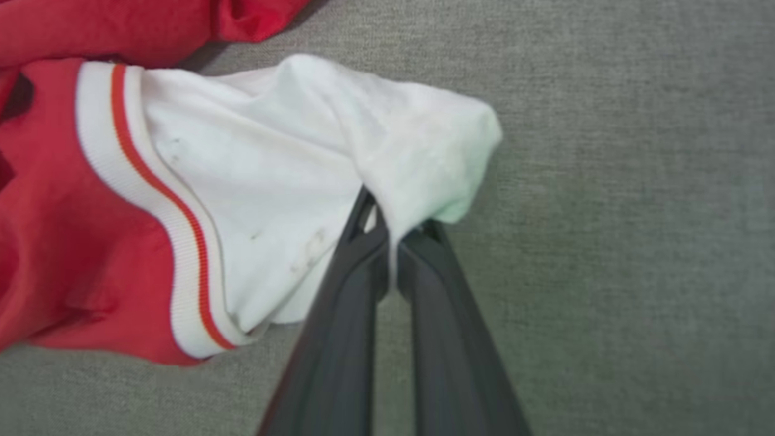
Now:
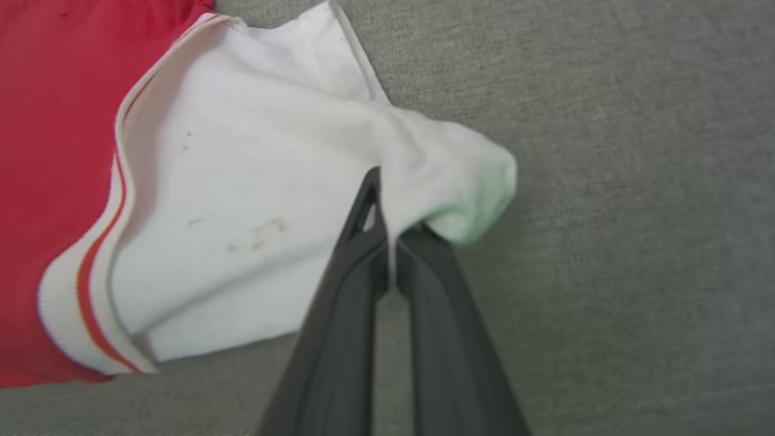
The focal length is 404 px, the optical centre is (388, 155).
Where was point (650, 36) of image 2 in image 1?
out of view
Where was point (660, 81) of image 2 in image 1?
[767, 305]
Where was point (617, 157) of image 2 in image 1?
[693, 379]
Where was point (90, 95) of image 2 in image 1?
hidden
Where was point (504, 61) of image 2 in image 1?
[599, 230]
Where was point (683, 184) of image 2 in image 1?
[750, 424]
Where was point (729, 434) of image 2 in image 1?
out of view
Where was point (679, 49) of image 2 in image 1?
out of view
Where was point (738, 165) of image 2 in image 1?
out of view
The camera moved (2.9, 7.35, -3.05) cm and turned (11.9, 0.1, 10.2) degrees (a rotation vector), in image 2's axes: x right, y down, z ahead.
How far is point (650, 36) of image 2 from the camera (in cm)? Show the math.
Same point in image 1: out of view, so can't triangulate
Estimated depth ~ 14.3 cm
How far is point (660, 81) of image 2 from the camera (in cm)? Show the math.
Same point in image 1: (767, 305)
Lens distortion: too large to triangulate
Estimated depth ~ 13.8 cm
